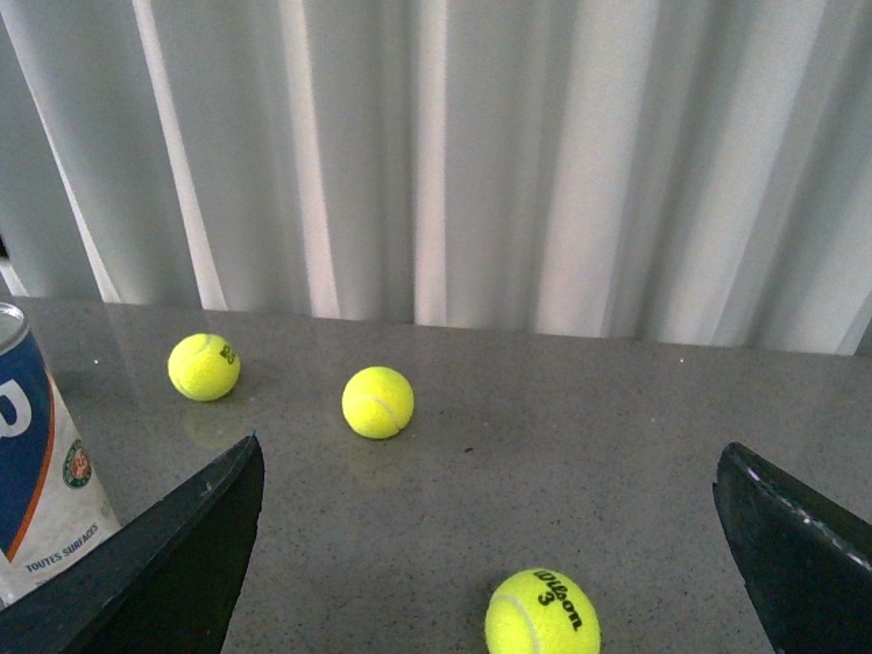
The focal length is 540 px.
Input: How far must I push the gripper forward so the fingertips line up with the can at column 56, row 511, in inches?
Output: 4.8 inches
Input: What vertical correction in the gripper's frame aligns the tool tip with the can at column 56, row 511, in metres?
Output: Down 0.153 metres
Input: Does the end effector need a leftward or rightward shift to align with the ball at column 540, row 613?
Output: Right
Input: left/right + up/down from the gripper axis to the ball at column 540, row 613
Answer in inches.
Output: Right 1.9 inches; down 8.4 inches
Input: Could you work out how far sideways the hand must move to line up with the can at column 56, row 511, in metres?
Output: Left 0.208 metres
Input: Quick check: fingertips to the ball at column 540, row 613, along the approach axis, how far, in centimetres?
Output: 10.5 centimetres
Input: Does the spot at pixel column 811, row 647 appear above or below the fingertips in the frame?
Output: Below
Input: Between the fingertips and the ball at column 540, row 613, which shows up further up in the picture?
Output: The fingertips
